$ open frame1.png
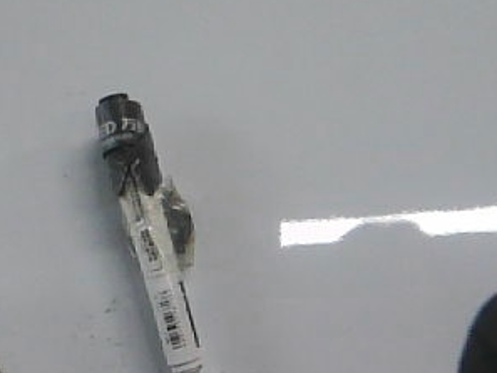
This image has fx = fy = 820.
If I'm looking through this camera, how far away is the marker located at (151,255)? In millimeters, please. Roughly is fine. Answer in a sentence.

In this image, the depth of the marker located at (151,255) is roughly 333 mm.

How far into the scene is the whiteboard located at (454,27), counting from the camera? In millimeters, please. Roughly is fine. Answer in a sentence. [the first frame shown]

The whiteboard located at (454,27) sits 371 mm from the camera.

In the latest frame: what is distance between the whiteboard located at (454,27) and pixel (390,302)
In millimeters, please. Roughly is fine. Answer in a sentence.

The 3D distance between the whiteboard located at (454,27) and pixel (390,302) comes to 126 mm.

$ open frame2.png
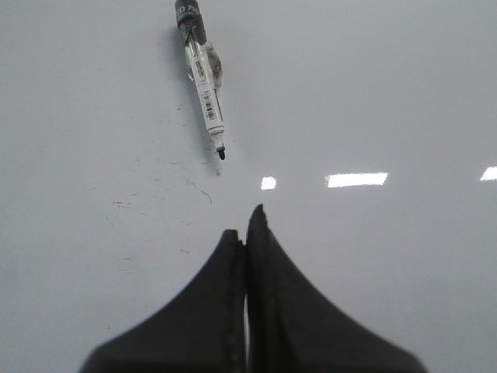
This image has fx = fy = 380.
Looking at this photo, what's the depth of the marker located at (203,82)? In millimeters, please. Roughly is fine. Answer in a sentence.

As far as I can tell, the marker located at (203,82) is 311 mm from the camera.

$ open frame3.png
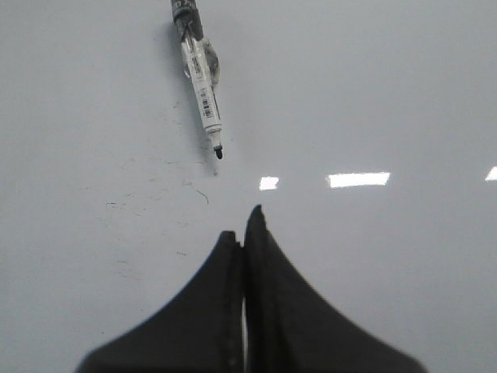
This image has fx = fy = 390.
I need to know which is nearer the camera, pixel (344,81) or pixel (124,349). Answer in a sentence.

Of pixel (124,349) and pixel (344,81), the one nearer the lens is pixel (124,349).

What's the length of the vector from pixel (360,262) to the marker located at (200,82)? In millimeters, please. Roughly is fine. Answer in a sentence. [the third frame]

Going straight from pixel (360,262) to the marker located at (200,82) covers 194 mm.

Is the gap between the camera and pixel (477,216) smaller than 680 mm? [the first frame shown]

yes

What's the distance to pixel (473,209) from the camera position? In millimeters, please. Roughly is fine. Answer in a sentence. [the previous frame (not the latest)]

The camera sees pixel (473,209) at a depth of 327 mm.

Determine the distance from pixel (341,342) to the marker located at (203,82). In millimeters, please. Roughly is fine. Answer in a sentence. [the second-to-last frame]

The Euclidean distance from pixel (341,342) to the marker located at (203,82) measures 271 mm.

